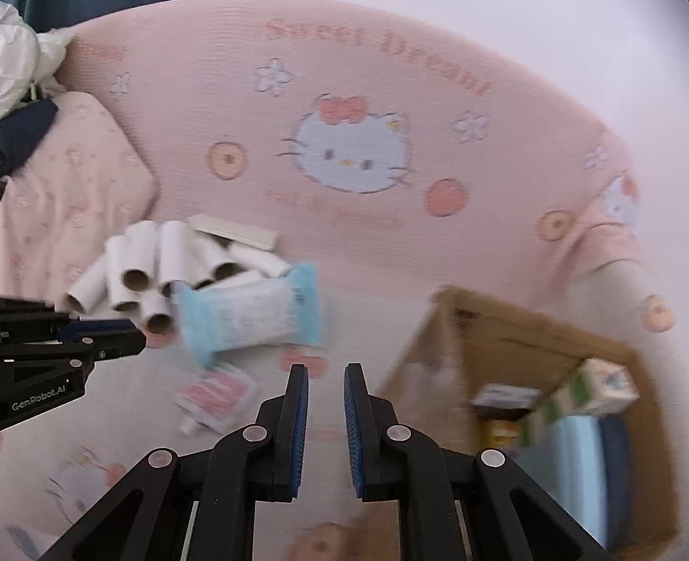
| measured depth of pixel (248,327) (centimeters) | 32.7 |
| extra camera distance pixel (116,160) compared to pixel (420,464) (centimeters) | 32.8 |
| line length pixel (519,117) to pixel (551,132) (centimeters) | 6.7 |
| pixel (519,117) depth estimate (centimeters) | 38.5 |
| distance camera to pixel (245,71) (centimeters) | 37.6 |
